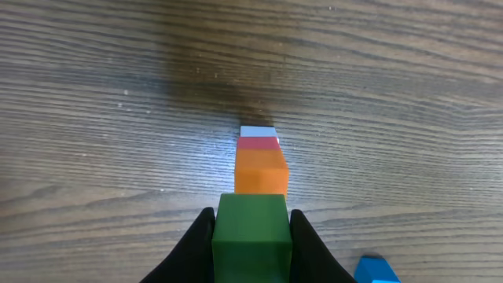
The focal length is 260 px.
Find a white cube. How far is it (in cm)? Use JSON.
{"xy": [258, 131], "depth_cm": 18.2}
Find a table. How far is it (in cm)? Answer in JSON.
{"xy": [93, 118], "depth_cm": 18.9}
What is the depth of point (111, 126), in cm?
19.1
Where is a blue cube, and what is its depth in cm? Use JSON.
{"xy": [376, 270], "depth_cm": 22.7}
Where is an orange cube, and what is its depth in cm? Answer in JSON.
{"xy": [261, 173], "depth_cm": 12.7}
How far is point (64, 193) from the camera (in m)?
0.208
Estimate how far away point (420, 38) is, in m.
0.177
